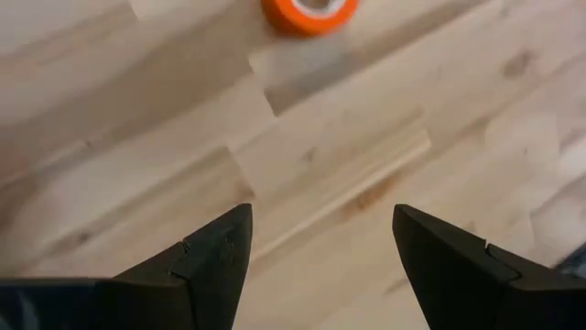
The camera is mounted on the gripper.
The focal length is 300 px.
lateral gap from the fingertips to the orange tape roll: left by 0.9 centimeters
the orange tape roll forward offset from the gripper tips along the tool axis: 10.0 centimeters
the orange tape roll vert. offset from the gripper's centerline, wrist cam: up by 7.8 centimeters
